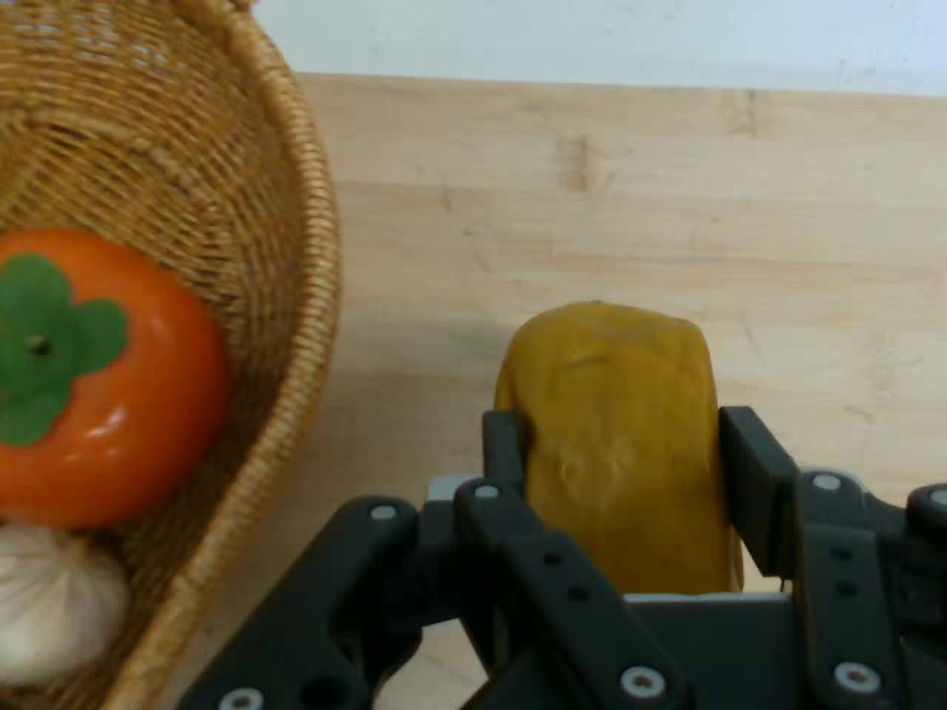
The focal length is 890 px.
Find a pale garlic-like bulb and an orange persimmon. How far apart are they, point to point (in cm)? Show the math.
Pale garlic-like bulb: at (52, 599), depth ≈ 25.4 cm
Orange persimmon: at (104, 377), depth ≈ 24.6 cm
Offset in the image plane ≈ 6.5 cm
Depth offset = 25.4 - 24.6 = 0.8 cm
Distance = sqrt(offset in the image plane^2 + depth offset^2) = sqrt(6.5^2 + 0.8^2) = 6.5 cm
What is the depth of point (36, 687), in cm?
28.1
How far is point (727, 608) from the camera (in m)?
0.12
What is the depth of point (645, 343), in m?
0.20
